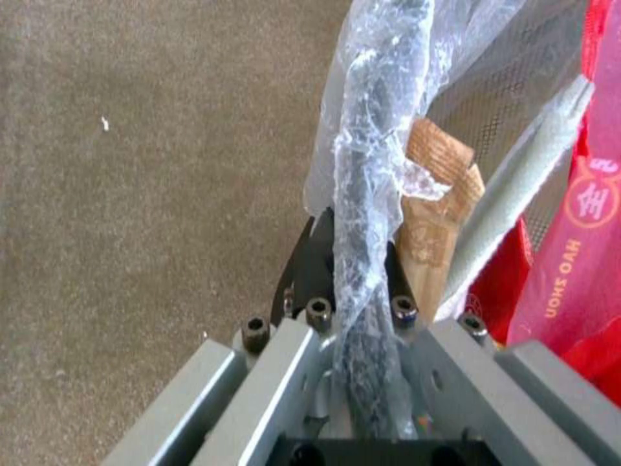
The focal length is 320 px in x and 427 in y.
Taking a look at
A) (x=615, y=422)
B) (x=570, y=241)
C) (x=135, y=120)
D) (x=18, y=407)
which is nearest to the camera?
(x=615, y=422)

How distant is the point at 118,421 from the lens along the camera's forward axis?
0.288 meters

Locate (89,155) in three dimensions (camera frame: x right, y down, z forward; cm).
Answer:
(-25.8, -7.0, 36.5)

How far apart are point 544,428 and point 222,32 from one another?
1.806 ft

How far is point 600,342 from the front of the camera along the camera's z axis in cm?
18.7

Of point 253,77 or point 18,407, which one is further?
point 253,77

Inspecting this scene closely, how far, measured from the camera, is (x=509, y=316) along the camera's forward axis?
23.4 centimetres

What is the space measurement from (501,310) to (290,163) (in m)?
0.301

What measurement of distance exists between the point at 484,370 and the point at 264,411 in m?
0.051

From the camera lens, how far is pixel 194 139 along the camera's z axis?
417mm

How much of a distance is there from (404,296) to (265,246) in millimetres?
304

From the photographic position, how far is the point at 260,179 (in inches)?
16.87

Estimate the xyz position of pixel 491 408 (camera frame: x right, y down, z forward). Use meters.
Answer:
(0.038, 0.027, 0.065)

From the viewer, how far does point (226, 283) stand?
36.5 centimetres

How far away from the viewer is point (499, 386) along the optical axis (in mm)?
69

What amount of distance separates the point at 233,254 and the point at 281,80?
24.3 centimetres

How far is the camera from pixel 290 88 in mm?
505

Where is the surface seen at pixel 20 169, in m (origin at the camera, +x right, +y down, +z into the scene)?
(-0.313, -0.053, 0.336)

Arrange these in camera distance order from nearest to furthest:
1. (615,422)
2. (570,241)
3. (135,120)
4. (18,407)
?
(615,422) < (570,241) < (18,407) < (135,120)

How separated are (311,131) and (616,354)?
39.2cm

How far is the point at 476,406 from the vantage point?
69mm

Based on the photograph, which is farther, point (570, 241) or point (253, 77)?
point (253, 77)
